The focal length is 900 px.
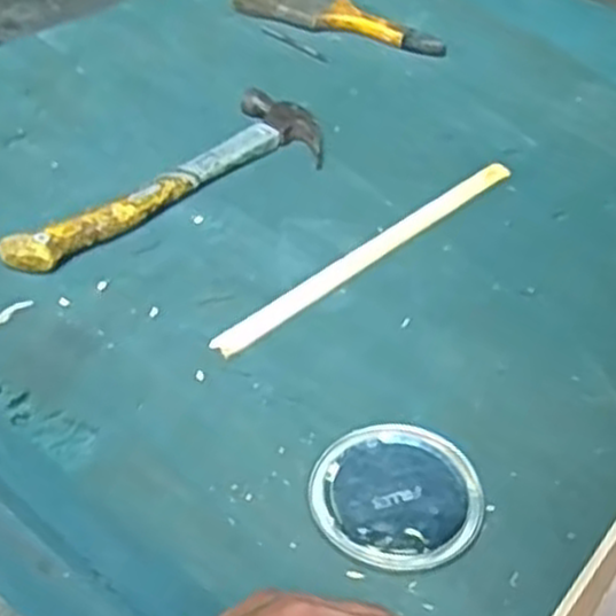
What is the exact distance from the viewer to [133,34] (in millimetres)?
862

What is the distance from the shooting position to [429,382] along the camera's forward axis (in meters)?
0.58

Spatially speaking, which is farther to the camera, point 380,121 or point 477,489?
point 380,121

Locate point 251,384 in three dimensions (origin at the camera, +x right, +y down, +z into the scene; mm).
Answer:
(-35, 48, 564)

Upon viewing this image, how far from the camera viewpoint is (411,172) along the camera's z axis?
0.74 meters

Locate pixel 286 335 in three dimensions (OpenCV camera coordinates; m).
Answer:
(-0.014, 0.018, 0.595)

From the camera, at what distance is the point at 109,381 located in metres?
0.56

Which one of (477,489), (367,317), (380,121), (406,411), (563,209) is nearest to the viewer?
(477,489)

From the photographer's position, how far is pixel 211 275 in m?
0.63

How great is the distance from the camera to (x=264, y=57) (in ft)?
2.86

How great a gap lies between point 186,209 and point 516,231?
0.25 m

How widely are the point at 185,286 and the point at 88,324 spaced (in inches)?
2.75

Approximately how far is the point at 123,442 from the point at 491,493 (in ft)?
0.71

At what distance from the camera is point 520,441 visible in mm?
542

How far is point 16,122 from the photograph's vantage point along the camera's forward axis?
2.514ft

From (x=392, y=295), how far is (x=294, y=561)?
0.734 ft

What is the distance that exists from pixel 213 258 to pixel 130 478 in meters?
0.20

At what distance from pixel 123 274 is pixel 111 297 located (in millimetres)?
21

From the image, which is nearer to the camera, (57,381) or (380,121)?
(57,381)

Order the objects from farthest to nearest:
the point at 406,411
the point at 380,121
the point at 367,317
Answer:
the point at 380,121, the point at 367,317, the point at 406,411

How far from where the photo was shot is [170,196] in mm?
686

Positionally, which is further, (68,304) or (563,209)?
(563,209)

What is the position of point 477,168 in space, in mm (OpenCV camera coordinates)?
(141, -116, 749)
